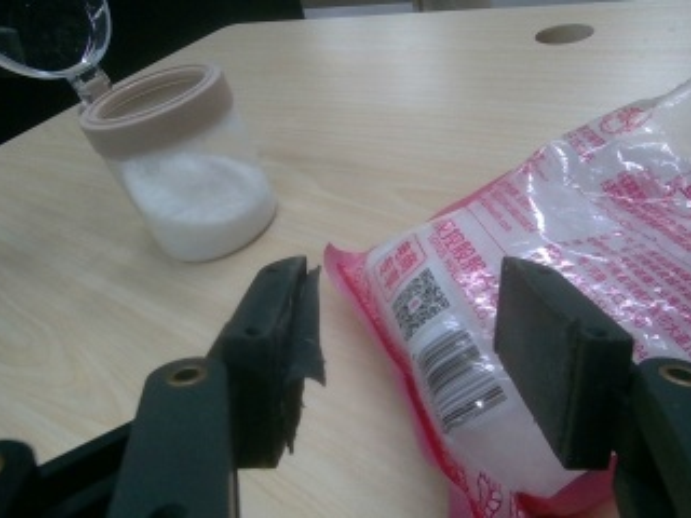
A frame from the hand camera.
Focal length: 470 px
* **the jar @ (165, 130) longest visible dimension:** 114mm
